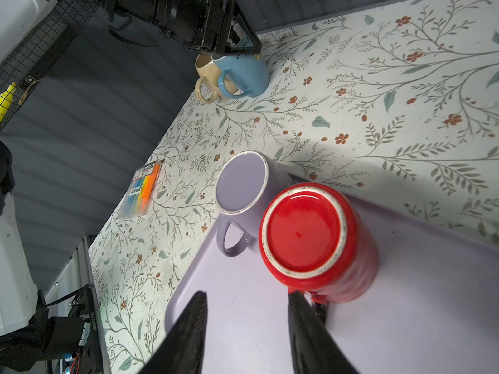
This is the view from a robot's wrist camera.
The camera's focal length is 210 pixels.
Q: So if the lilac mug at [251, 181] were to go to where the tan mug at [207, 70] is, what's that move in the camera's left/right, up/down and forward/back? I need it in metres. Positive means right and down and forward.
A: [-0.086, -0.214, 0.214]
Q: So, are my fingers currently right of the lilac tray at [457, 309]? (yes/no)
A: no
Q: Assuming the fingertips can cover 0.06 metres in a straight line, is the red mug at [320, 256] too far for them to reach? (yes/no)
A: yes
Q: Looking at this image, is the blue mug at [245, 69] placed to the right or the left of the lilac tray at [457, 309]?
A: left
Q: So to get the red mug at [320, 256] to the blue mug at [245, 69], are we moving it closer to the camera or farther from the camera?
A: farther
